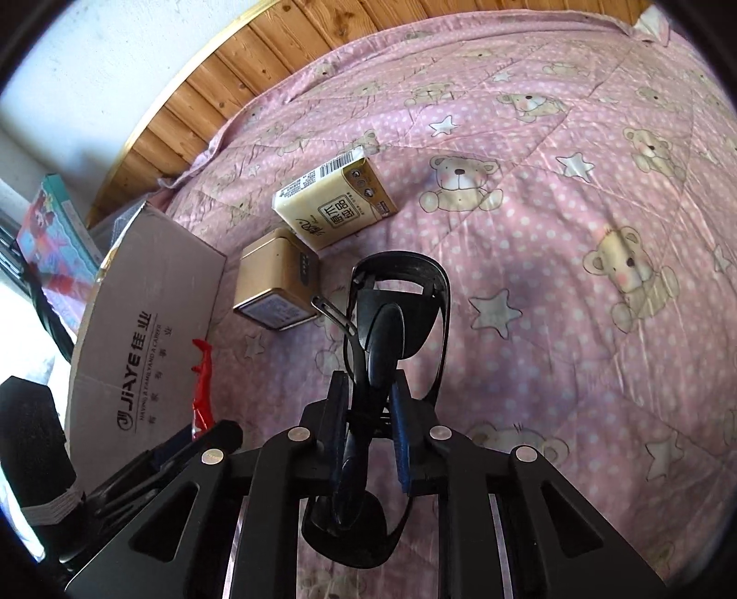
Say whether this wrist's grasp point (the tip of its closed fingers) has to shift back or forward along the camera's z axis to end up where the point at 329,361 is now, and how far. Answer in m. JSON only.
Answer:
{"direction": "forward", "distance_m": 0.048}

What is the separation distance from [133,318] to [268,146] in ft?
1.07

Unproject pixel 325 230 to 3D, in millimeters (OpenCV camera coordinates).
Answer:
(-29, -55, 203)

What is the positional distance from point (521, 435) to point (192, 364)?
0.27 metres

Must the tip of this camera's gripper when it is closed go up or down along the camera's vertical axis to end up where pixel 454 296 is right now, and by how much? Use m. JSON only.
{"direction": "up", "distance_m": 0.041}

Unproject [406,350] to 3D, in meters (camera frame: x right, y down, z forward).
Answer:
(0.017, 0.019, 0.115)

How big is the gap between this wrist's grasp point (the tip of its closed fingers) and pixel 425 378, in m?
0.03

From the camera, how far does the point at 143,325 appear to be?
7.64 inches

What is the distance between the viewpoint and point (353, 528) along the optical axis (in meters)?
0.08

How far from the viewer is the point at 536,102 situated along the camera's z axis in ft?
0.58

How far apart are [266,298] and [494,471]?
15.2 centimetres

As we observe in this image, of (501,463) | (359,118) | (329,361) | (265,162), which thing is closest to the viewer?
(501,463)

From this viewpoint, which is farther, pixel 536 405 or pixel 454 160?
pixel 454 160

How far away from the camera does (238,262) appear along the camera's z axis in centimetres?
28.2

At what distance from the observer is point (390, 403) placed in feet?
0.33

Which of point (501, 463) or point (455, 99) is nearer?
point (501, 463)

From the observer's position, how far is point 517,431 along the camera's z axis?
0.11 m

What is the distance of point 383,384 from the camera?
10.9cm

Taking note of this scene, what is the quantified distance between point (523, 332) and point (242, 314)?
0.572ft

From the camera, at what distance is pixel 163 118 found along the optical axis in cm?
42.6

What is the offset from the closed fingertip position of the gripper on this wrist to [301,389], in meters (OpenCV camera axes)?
(-0.043, 0.019, 0.050)

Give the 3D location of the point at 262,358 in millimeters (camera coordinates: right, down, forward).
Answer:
(-79, 41, 207)

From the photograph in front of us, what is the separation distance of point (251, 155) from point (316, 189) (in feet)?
1.05

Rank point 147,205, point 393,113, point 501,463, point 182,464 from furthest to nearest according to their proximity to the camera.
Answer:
point 393,113 > point 147,205 > point 182,464 > point 501,463

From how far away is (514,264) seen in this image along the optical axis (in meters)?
0.14

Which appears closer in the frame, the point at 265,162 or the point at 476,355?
the point at 476,355

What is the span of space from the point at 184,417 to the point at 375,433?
21.1cm
